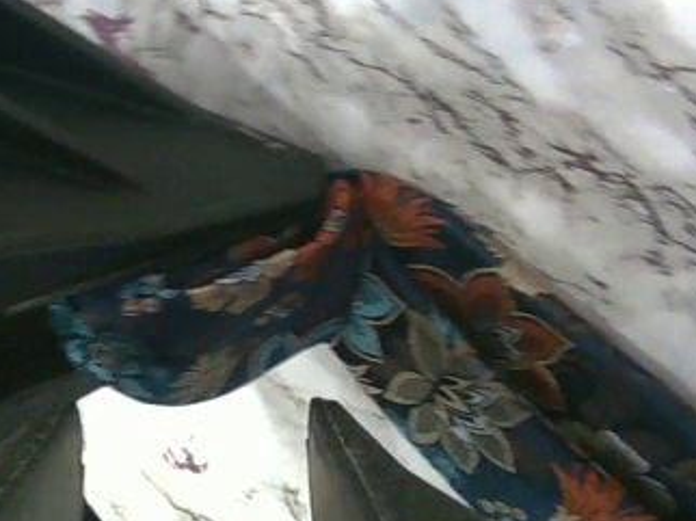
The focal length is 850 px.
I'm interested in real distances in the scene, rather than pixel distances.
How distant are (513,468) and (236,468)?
111mm

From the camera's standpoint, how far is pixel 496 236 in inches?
6.22

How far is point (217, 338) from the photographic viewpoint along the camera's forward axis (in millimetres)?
157

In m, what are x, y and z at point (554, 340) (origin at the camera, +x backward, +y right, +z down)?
(-0.153, 0.035, 0.014)

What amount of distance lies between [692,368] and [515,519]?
43mm

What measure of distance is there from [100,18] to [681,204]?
0.459 ft

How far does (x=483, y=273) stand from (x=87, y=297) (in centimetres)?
7.2

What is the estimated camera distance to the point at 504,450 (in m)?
0.163

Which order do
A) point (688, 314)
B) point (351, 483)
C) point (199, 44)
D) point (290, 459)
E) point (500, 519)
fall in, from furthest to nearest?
point (290, 459), point (199, 44), point (500, 519), point (688, 314), point (351, 483)

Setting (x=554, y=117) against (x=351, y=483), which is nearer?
(x=351, y=483)

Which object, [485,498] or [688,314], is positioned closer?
[688,314]

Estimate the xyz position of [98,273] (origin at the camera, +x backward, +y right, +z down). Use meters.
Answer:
(-0.141, -0.043, 0.002)

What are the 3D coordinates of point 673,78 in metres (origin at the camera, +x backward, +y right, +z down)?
(-0.128, 0.045, -0.025)

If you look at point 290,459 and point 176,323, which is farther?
point 290,459

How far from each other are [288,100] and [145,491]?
0.178 meters

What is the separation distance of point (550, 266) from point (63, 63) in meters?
0.096

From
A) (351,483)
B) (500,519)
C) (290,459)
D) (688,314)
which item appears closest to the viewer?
(351,483)

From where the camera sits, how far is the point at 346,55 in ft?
0.533

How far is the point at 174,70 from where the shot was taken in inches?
7.68

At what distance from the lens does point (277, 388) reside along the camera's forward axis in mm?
219

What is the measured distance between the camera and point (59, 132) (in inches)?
5.66

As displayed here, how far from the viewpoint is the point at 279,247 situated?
16.1 centimetres

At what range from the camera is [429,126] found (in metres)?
0.158
